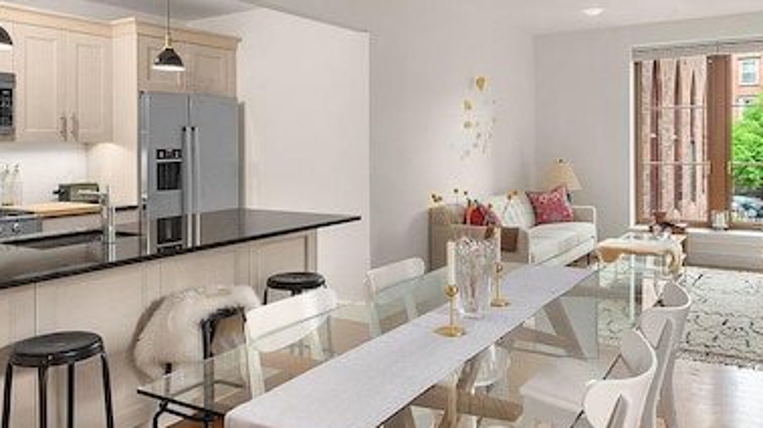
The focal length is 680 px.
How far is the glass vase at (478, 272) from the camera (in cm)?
212.7
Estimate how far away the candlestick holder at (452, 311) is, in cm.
203.7
